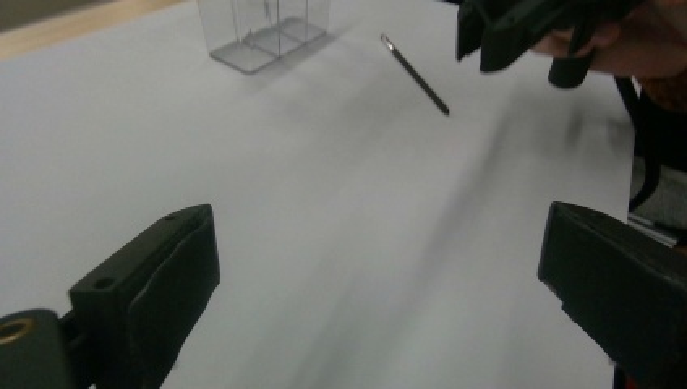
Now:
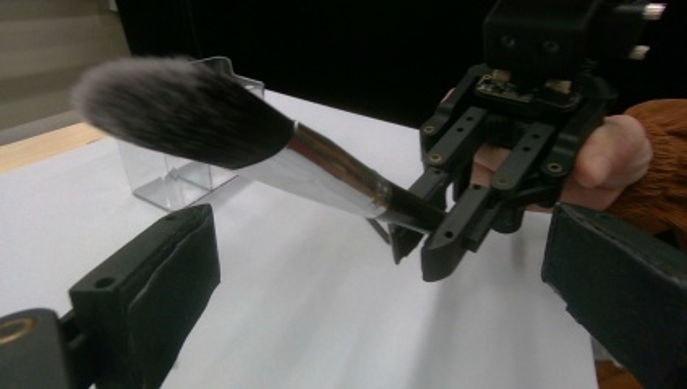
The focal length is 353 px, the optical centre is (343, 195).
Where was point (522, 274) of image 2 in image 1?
[573, 149]
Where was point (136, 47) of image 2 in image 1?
out of view
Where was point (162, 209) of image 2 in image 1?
[239, 71]
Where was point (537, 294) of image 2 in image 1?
[582, 165]
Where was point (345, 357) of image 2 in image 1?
[403, 194]
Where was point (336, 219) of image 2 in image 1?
[395, 90]
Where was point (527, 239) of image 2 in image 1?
[582, 120]
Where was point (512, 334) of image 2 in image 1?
[553, 193]
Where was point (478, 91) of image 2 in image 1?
moved
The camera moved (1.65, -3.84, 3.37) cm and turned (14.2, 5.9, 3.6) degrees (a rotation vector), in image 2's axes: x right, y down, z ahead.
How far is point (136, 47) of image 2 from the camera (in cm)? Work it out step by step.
Same point in image 1: out of view, so can't triangulate
Depth by eye ≈ 110.7 cm
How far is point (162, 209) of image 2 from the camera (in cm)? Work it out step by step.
Same point in image 1: (239, 71)
Lens distortion: small
With the camera's turn undone = (239, 71) rotated by (-14.2, -5.9, -3.6) degrees = (200, 168)
Parallax in y = 168 - 209 = -41 px
Pixels from centre = 168 - 195 = -27 px
Depth = (focal length * move down - pixels from centre * move ahead) / parallax = (353 * (-3.84) - (-27) * 3.37) / (-41) = (-1355.52 - (-90.99)) / (-41) = -1264.53 / (-41) = 30.8 cm
